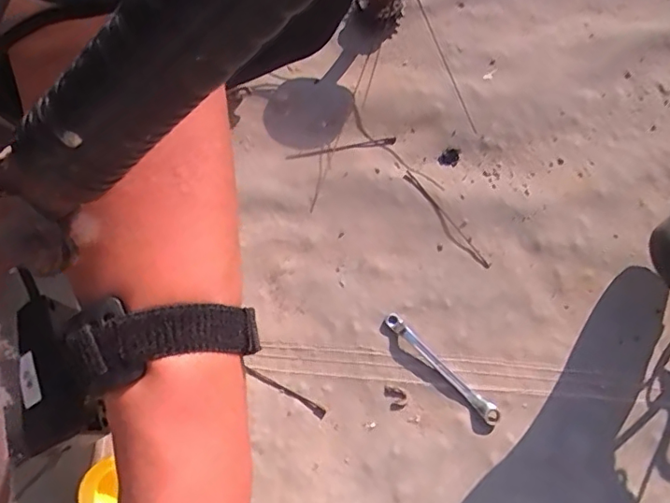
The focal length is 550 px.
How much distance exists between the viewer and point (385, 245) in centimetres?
58.2

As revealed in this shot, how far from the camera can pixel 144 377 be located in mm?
223

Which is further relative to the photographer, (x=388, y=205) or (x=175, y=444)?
(x=388, y=205)

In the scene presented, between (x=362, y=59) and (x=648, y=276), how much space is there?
1.275 ft

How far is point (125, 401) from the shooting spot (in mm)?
223

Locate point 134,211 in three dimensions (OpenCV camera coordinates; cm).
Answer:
(-8.1, -1.6, 22.4)

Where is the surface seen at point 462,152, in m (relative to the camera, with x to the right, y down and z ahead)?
(0.141, -0.109, 0.613)

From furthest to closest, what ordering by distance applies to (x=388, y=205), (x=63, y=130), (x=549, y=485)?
1. (x=388, y=205)
2. (x=549, y=485)
3. (x=63, y=130)

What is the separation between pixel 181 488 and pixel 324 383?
327mm

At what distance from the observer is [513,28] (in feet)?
2.18

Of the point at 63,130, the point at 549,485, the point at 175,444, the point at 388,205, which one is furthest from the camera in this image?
the point at 388,205

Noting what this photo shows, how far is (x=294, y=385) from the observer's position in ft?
1.76

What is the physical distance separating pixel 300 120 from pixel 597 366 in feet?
1.33

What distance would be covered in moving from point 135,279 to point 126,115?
0.11 m

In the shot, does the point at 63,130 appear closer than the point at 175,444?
Yes

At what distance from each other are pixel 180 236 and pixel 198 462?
0.302ft

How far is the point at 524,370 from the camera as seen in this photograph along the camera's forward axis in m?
0.53

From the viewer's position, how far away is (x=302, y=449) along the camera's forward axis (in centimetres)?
51.6

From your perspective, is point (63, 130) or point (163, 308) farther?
point (163, 308)

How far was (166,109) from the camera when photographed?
134 millimetres

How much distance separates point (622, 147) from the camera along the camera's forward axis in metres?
0.61

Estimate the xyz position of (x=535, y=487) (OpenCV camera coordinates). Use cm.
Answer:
(18.0, 21.1, 49.6)

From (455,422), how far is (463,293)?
12.4cm
